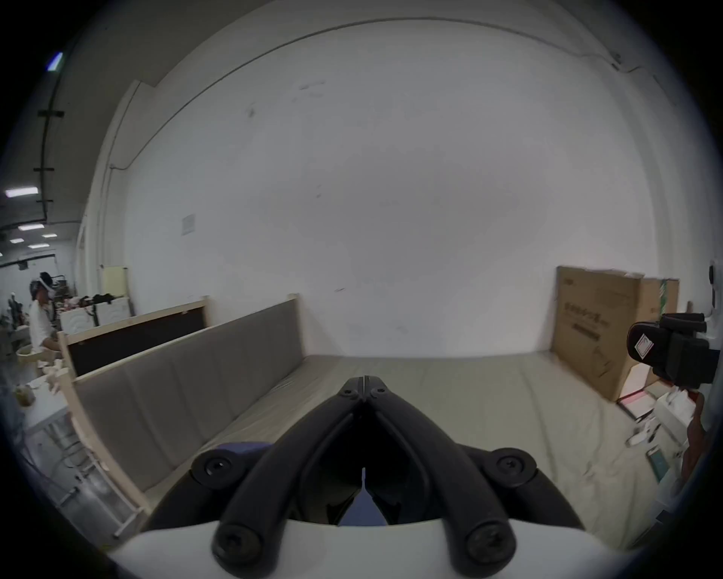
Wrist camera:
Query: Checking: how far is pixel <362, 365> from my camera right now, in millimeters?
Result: 1087
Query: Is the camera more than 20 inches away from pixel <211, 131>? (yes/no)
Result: Yes.
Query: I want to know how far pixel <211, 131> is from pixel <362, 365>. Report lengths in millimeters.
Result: 2310
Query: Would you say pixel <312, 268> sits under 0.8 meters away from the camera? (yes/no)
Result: No.
